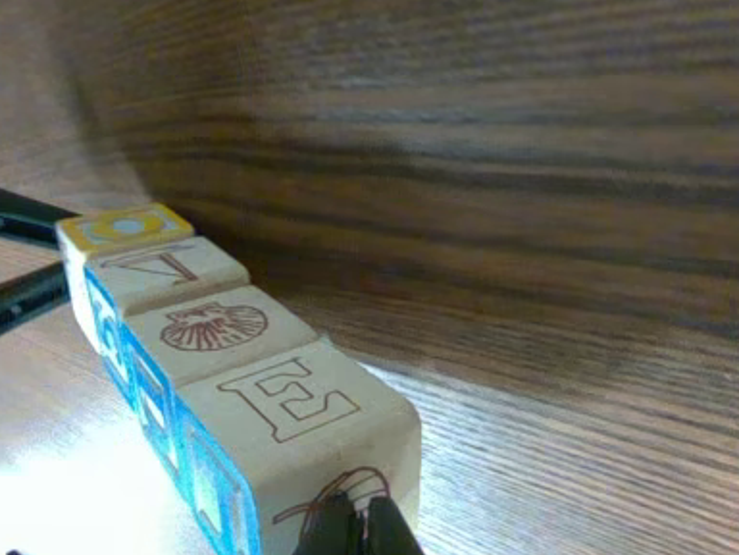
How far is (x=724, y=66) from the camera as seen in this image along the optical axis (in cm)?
8.2

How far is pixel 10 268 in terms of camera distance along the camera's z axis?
0.999 feet

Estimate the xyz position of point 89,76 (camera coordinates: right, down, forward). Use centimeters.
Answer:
(-8.8, -6.3, 19.6)

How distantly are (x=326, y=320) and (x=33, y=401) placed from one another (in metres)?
0.275

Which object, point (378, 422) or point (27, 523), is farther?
point (27, 523)

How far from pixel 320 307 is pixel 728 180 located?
9.2 cm

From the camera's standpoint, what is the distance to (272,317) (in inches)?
5.03

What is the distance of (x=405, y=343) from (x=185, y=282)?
5.1 centimetres

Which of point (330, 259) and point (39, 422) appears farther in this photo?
point (39, 422)

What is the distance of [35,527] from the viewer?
0.445 metres

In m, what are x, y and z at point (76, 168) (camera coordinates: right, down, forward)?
(-0.105, -0.039, 0.222)

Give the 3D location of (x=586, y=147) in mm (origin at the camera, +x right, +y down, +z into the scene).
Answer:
(33, -20, 98)

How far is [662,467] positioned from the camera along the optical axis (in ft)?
0.341

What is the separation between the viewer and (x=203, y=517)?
10.8 centimetres

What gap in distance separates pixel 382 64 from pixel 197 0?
59 mm

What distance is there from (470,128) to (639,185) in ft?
0.100

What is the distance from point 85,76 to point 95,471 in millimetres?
204

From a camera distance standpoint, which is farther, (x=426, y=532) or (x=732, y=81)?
(x=426, y=532)

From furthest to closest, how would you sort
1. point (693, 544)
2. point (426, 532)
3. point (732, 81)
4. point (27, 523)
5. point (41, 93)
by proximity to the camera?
point (27, 523)
point (41, 93)
point (426, 532)
point (693, 544)
point (732, 81)

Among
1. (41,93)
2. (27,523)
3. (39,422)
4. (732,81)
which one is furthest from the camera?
(27,523)

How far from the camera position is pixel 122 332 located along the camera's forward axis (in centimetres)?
13.2

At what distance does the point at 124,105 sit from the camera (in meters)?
0.186

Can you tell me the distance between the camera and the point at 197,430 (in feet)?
0.330
